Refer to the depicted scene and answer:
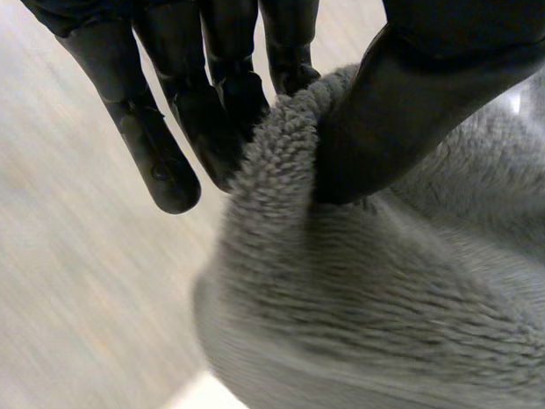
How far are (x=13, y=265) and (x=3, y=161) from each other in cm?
13.7

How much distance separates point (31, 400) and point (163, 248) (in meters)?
0.250

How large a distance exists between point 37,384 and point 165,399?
0.170m

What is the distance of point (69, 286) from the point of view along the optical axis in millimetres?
471

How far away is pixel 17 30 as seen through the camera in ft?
1.546

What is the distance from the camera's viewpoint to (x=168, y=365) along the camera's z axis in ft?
1.702

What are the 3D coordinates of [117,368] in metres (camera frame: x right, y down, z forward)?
(-0.221, 0.233, 0.488)

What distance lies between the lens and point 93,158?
0.497 metres

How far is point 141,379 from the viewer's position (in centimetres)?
50.1

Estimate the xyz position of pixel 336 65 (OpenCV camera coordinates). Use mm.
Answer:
(132, -286, 706)

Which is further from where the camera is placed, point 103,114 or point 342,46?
point 342,46

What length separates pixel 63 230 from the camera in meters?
0.474

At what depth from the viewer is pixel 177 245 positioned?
53.8 cm

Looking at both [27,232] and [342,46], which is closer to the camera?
[27,232]

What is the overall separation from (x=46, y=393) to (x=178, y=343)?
174 millimetres

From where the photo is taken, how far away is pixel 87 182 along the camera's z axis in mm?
492

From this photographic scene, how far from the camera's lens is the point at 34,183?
1.522 ft

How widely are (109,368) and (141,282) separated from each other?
4.90 inches

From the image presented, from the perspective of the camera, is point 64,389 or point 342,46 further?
point 342,46

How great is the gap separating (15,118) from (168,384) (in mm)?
434

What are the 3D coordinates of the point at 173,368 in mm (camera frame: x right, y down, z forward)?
(-151, 249, 521)
